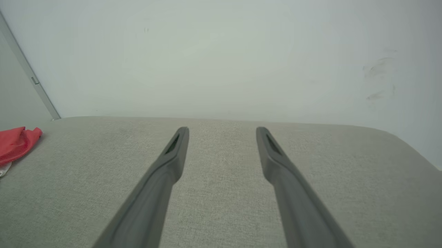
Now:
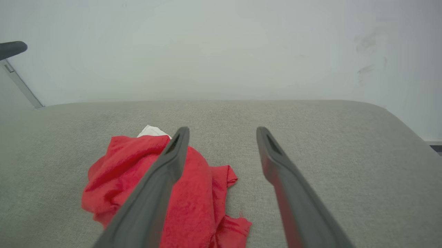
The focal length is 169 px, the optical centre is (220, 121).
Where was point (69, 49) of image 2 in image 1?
[94, 66]
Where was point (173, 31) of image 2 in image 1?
[192, 55]
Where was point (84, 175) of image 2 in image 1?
[102, 185]
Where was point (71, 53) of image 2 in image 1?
[95, 70]
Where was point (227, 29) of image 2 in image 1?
[241, 56]
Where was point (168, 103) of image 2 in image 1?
[183, 121]
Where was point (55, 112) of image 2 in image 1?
[75, 123]
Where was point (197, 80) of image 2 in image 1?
[210, 100]
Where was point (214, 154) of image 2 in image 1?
[228, 172]
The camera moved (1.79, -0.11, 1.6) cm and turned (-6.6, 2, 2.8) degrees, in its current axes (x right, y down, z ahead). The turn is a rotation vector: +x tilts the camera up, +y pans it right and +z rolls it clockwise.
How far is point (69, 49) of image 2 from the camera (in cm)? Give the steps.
Same point in image 1: (94, 66)
Lens distortion: too large to triangulate
Depth ≈ 60.1 cm
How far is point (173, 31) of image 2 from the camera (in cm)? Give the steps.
Same point in image 1: (192, 55)
Lens distortion: small
With the camera's turn undone = (192, 55) rotated by (6.6, -2, -2.8) degrees = (180, 33)
Disparity in x = 180 - 173 = 7 px, too small to triangulate
Depth ≈ 52.1 cm
